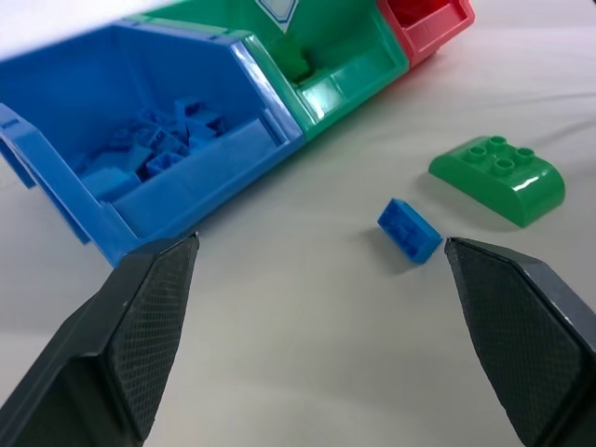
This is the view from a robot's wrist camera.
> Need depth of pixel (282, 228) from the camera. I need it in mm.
approx. 197 mm
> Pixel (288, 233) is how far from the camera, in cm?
approx. 19.4 cm
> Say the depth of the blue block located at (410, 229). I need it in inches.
approx. 6.7 in
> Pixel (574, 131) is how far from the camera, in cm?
approx. 22.8 cm
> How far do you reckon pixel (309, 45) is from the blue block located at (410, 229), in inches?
approx. 8.1 in
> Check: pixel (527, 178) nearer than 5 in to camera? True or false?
false
